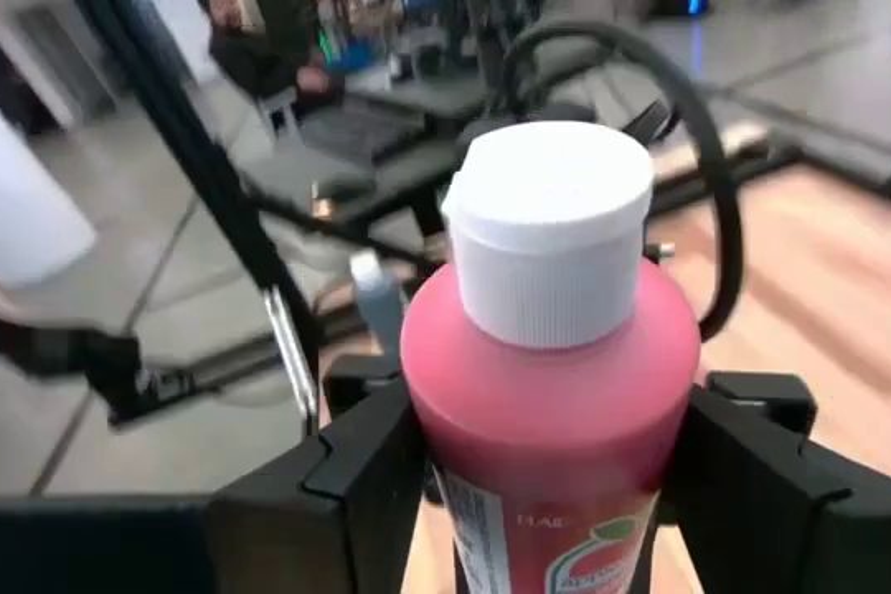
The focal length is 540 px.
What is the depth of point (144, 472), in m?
1.855
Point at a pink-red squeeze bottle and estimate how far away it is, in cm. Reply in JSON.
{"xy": [550, 330], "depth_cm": 7.3}
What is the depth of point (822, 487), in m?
0.061
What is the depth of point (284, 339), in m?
0.658
